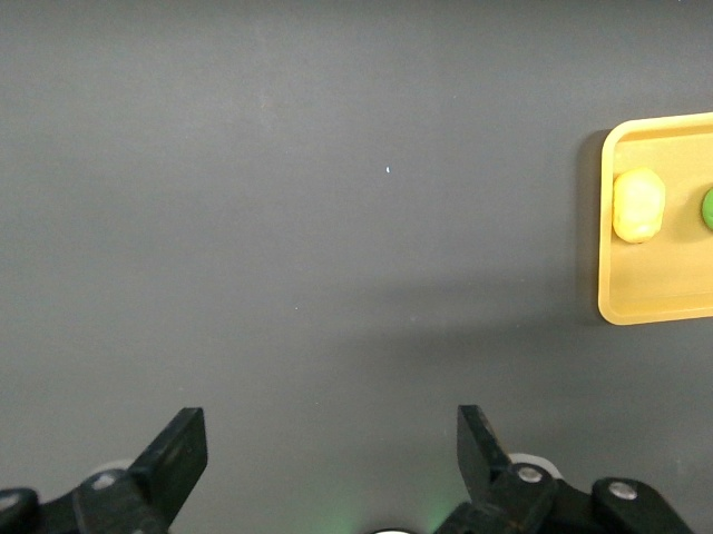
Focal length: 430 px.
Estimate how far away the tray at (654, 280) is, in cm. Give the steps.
Physical size ~ 26.3 cm
Edge pixels: (655, 118), (655, 320)
Apparent size = 320 - 118 = 202 px
Distance = focal length * physical size / apparent size = 430 * 26.3 / 202 = 56.0 cm
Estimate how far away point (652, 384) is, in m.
0.626
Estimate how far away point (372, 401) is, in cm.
62.3
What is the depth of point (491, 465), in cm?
11.4
